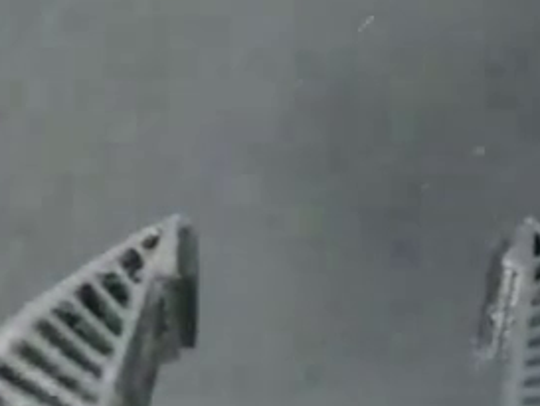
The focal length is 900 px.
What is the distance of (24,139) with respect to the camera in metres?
0.213

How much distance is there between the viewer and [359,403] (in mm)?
179

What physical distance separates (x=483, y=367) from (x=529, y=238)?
55mm

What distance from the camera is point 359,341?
7.16 inches

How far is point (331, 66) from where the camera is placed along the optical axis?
196 millimetres

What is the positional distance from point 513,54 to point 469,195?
0.031 m

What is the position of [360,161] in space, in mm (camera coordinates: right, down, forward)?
(19, -9, 190)

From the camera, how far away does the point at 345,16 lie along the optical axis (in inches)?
7.80

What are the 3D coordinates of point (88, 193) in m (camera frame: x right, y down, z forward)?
(-0.042, -0.002, 0.206)

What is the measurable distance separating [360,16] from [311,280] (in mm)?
59

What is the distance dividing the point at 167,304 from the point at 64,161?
0.104m

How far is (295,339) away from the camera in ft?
0.609

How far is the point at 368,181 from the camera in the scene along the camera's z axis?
188 mm

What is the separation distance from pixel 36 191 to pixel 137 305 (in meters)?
0.111

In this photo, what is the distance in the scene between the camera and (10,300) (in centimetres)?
20.5

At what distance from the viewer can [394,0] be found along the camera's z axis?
7.72 inches

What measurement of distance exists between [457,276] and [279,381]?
0.136ft

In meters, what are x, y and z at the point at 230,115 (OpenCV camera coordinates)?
(-0.009, -0.019, 0.200)
